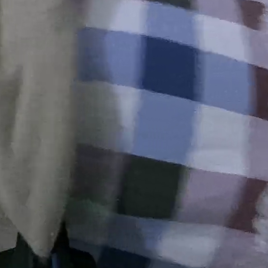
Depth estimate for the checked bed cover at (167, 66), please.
4.7 inches.
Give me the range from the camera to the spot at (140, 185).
4.2 inches.
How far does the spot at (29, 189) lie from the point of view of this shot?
3.7 inches.
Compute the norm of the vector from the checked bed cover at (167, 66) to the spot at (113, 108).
1.2 inches.
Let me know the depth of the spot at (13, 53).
4.2 inches.
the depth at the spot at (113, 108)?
4.3 inches.
